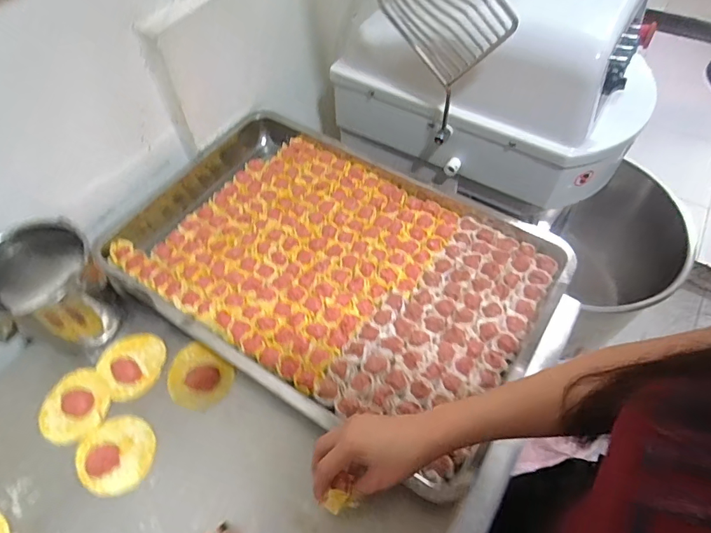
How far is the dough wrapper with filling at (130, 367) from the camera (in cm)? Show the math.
Endpoints: (100, 376), (164, 342)
Actual size ≈ 9.4 cm
Apparent size = √((164 - 100)² + (376 - 342)²) = 72 px
Focal length ≈ 450 px
Depth = focal length · actual size / apparent size = 450 · 9.4 / 72 = 58.8 cm
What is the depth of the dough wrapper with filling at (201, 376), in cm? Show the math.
Endpoints: (173, 358), (226, 395)
Actual size ≈ 8.2 cm
Apparent size = √((226 - 173)² + (395 - 358)²) = 65 px
Depth = focal length · actual size / apparent size = 450 · 8.2 / 65 = 56.8 cm
